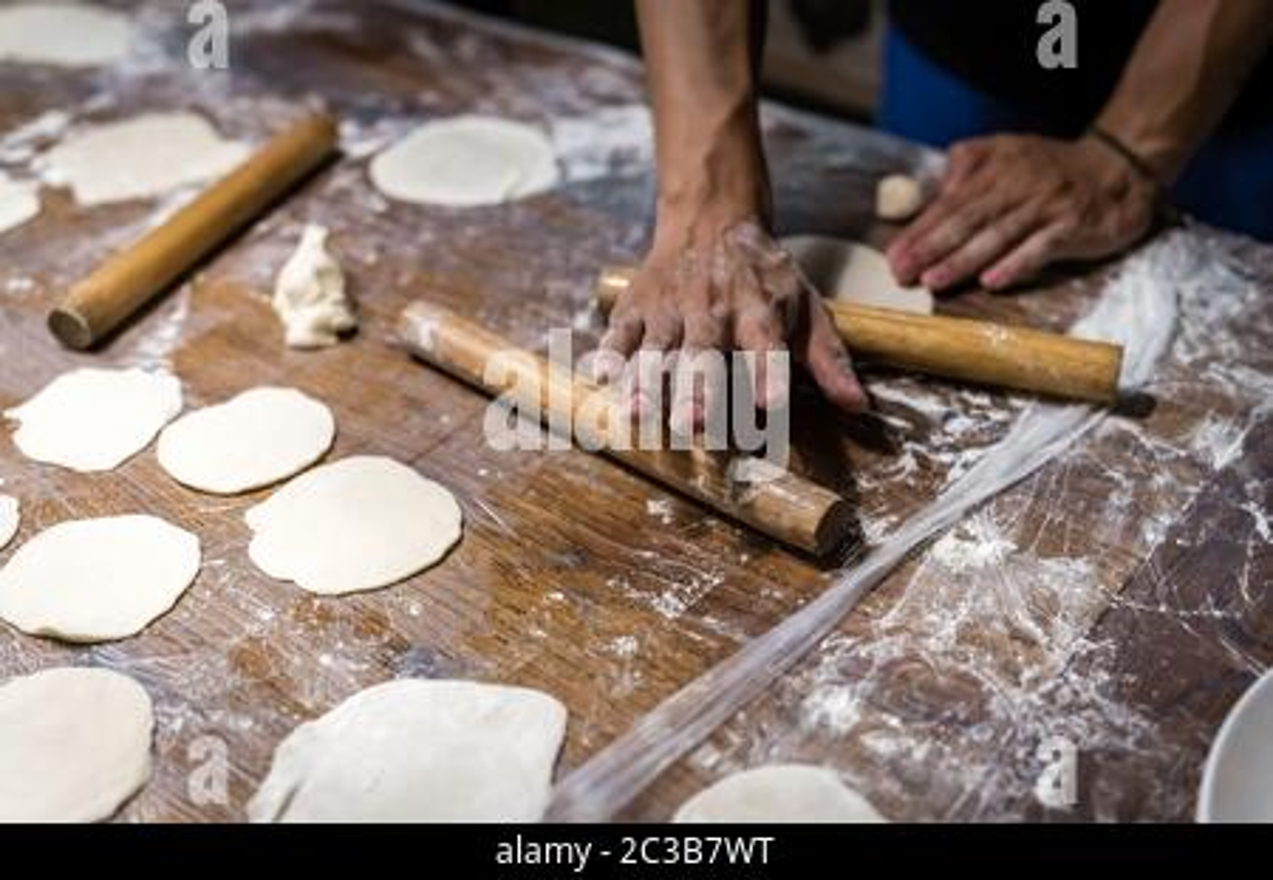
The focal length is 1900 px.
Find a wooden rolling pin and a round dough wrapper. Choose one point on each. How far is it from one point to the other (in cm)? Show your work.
Wooden rolling pin: pixel (960, 349), depth ≈ 95.9 cm
Round dough wrapper: pixel (420, 759), depth ≈ 81.6 cm
Offset in the image plane ≈ 31.4 cm
Depth offset = 95.9 - 81.6 = 14.3 cm
Total distance = sqrt(offset in the image plane^2 + depth offset^2) = sqrt(31.4^2 + 14.3^2) = 34.5 cm
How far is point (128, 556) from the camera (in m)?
0.906
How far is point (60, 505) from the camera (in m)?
0.942
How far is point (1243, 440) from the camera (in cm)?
94.0
